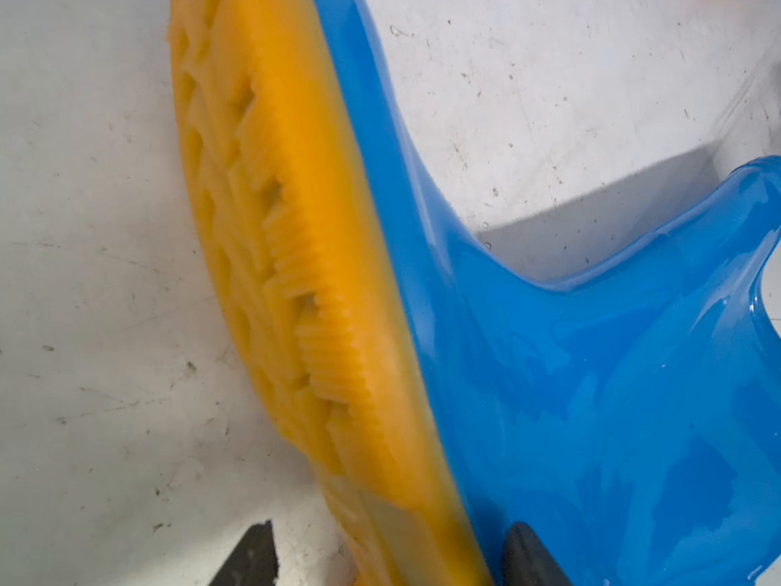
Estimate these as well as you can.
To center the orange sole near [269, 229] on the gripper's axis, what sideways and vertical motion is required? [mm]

16 mm left and 61 mm up

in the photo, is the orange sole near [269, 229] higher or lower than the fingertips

higher

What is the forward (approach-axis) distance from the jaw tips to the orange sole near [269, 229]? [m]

0.008 m

